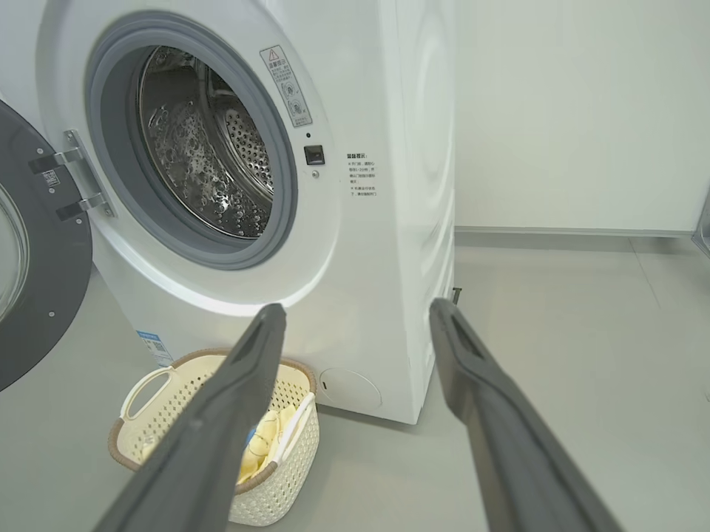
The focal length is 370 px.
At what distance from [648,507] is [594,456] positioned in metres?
0.085

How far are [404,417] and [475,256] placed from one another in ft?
2.034

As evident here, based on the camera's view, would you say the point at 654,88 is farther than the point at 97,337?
No

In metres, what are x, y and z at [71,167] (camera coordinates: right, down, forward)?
(-0.425, -0.148, 0.542)

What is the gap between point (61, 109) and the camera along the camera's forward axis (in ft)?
1.691

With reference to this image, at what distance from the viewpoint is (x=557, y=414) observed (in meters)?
0.610

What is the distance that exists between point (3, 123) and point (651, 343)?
1124mm

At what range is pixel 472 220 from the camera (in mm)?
1065

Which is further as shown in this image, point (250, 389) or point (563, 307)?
point (563, 307)

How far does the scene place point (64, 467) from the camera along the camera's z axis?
2.186ft

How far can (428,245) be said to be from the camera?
557mm

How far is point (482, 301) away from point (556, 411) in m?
0.325

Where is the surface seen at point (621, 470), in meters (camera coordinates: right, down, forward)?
(0.387, 0.297, 0.520)

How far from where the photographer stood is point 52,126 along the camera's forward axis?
0.528 m

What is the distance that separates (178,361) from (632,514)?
72.3 centimetres

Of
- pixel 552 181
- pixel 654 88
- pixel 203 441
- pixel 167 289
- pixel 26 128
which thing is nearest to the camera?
pixel 203 441

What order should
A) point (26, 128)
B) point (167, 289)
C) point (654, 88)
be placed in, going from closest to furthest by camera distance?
point (26, 128) < point (167, 289) < point (654, 88)

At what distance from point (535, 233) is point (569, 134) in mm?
343

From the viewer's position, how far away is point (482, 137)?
0.937m

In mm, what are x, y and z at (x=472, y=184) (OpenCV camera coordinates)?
(323, -224, 1008)

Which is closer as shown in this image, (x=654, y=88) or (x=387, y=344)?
(x=387, y=344)

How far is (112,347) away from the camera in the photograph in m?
0.964

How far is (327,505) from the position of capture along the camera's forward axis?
54.2cm
